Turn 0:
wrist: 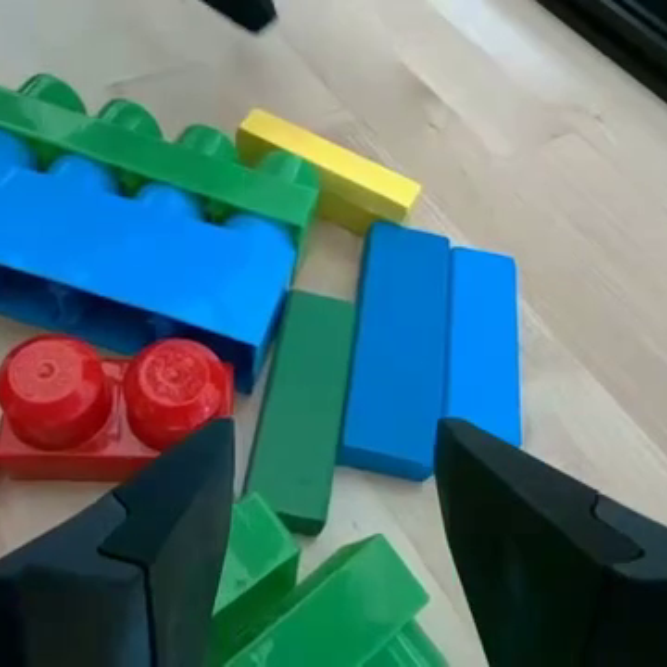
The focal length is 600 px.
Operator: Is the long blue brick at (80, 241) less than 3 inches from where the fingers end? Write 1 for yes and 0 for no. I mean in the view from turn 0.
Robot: 0
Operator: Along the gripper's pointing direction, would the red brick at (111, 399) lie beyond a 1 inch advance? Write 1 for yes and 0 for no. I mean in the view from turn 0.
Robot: 1
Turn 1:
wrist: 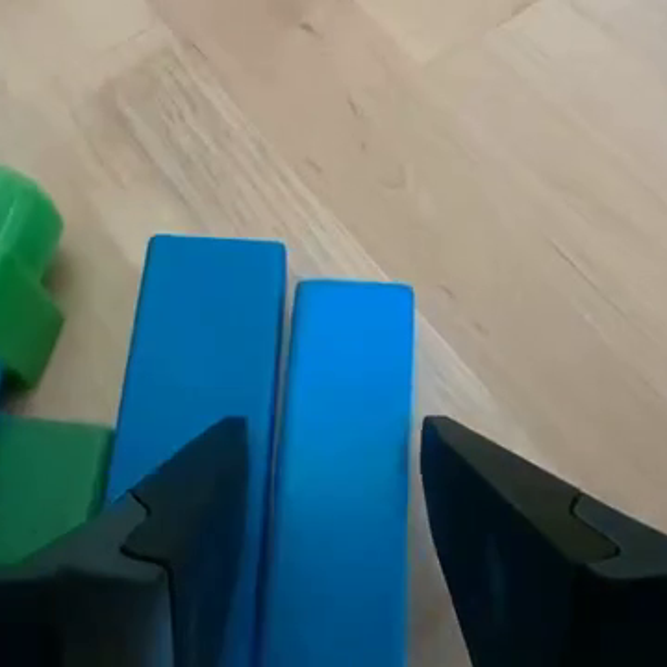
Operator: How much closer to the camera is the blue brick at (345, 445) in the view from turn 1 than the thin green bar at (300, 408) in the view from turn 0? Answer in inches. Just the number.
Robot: 2.7
